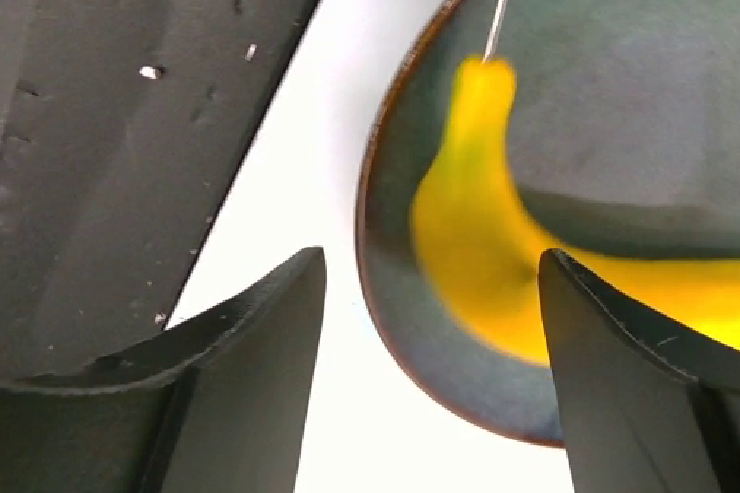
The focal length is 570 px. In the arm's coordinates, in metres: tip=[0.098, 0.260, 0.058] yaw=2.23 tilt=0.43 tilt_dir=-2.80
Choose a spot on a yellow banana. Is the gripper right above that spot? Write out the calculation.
Yellow banana: at (473, 234)
Going straight down, the gripper lands at: (423, 226)
Offset right in the image ≈ 0.015 m
Offset up in the image ≈ -0.002 m
Image right, in the arm's axes = (cos(yaw), sin(yaw)) = (cos(2.23), sin(2.23)) = (-0.612, 0.790)
Image up, in the arm's axes = (-sin(yaw), cos(yaw)) = (-0.790, -0.612)
Move = offset right × image right + offset up × image up = 0.015 × (-0.612, 0.790) + (-0.002) × (-0.790, -0.612) = (-0.008, 0.013) m
Target = tip + move = (0.098, 0.260) + (-0.008, 0.013) = (0.090, 0.273) m
Distance to move = √((-0.008)² + 0.013²) = 0.015 m
Lined up (within 0.02 m)? 0.015 < 0.02, so yes
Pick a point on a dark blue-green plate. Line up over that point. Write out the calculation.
Dark blue-green plate: at (663, 59)
Going straight down, the gripper lands at: (423, 226)
Offset right in the image ≈ 0.071 m
Offset up in the image ≈ 0.043 m
Image right, in the arm's axes = (cos(yaw), sin(yaw)) = (cos(2.23), sin(2.23)) = (-0.612, 0.790)
Image up, in the arm's axes = (-sin(yaw), cos(yaw)) = (-0.790, -0.612)
Move = offset right × image right + offset up × image up = 0.071 × (-0.612, 0.790) + 0.043 × (-0.790, -0.612) = (-0.077, 0.030) m
Target = tip + move = (0.098, 0.260) + (-0.077, 0.030) = (0.021, 0.290) m
Distance to move = √((-0.077)² + 0.030²) = 0.083 m
Lined up to begin with (within 0.02 m)? 0.083 ≥ 0.02, so no
